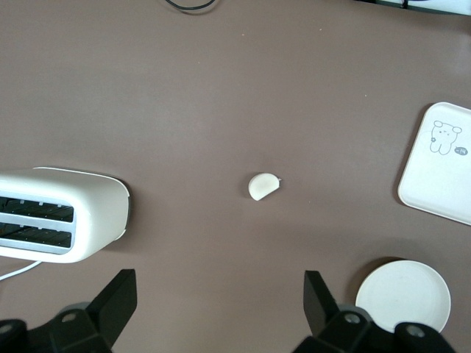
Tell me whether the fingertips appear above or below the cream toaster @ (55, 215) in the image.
below
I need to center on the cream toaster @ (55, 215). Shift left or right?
left
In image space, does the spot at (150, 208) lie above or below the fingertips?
above
